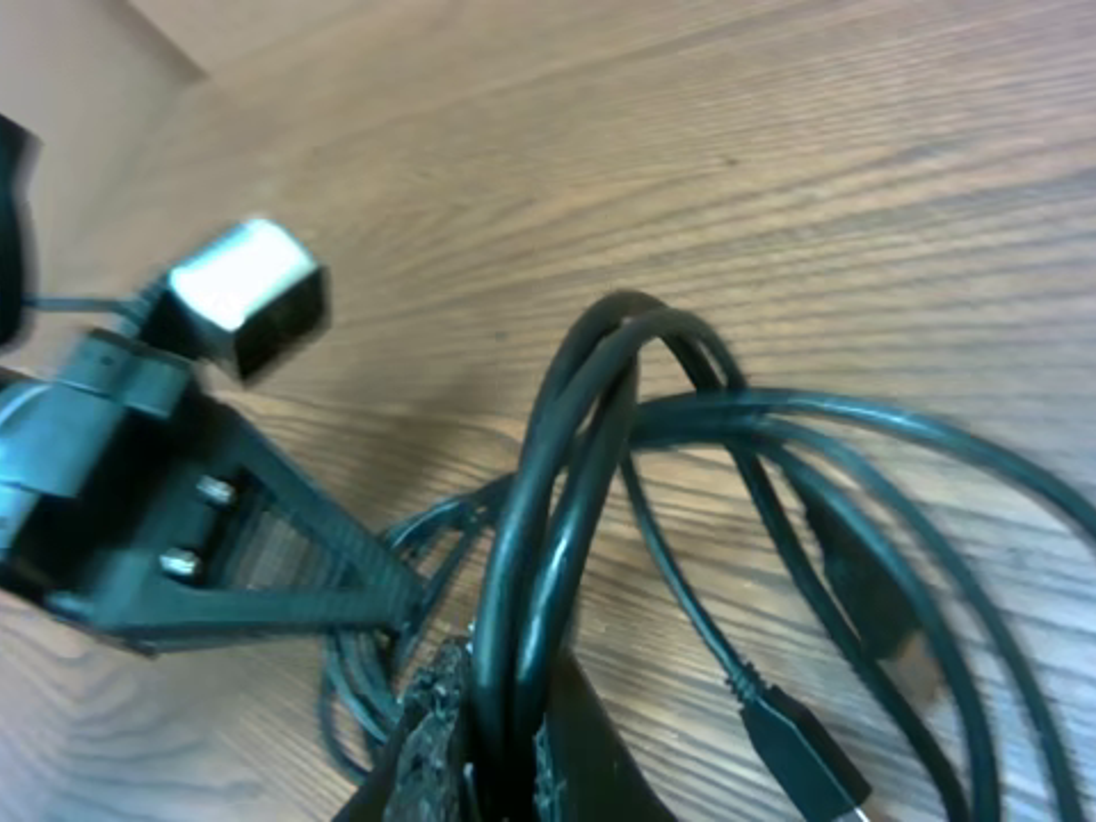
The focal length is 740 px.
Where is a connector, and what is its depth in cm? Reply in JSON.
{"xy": [823, 784], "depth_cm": 15.4}
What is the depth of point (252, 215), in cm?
56.3
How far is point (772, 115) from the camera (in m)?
0.299
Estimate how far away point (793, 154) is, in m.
0.283
